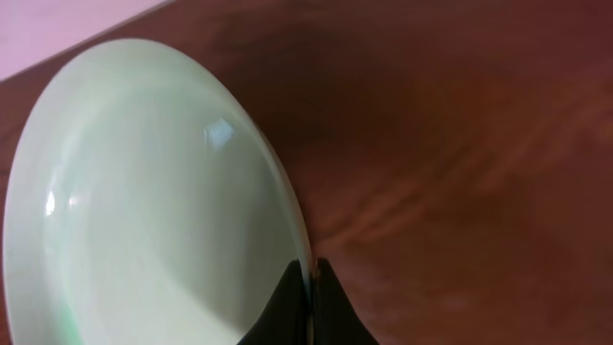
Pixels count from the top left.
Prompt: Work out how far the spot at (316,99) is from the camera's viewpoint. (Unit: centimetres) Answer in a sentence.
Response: In this image, the depth of the spot at (316,99) is roughly 32.4 cm.

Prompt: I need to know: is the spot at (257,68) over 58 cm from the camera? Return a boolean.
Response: false

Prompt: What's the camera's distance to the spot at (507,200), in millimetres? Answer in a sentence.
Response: The spot at (507,200) sits 276 mm from the camera.

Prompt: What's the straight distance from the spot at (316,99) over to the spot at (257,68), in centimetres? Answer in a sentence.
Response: The estimated distance from the spot at (257,68) to the spot at (316,99) is 7.7 cm.

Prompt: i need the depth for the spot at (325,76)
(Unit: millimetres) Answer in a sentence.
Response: Looking through the camera, the spot at (325,76) is about 328 mm away.

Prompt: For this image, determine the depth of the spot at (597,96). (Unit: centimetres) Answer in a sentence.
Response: The camera sees the spot at (597,96) at a depth of 28.2 cm.

